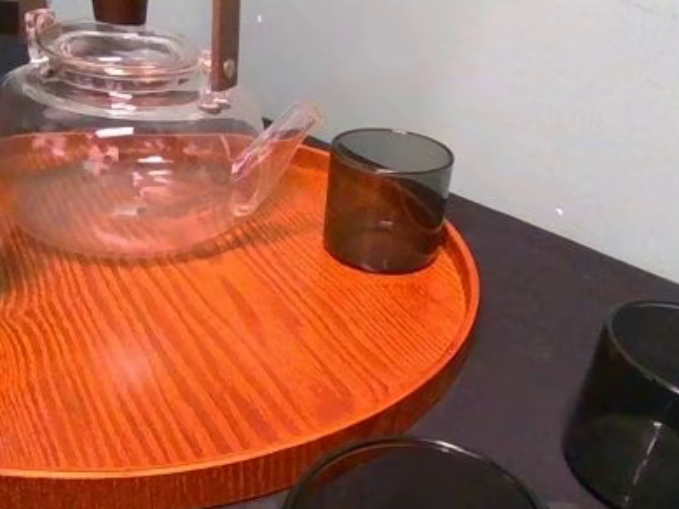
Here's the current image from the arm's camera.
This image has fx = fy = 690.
Between the point at [653, 339] and the point at [618, 42], how far is it in meters? A rough figure will do. Format: JSON
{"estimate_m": 0.21}
Tell me which of the point at [0, 149] and the point at [653, 339] is more distant from the lens. Format: JSON
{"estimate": "point at [0, 149]"}
What's the camera's distance to the point at [267, 14] in meters? A rough figure will do. Format: JSON
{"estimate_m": 0.59}
For this image, is the point at [618, 42] less than 0.2m away from the camera? Format: JSON
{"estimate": false}
What distance separates the point at [4, 420] from the camera in meters? A rough figure will do. Format: JSON
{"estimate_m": 0.25}
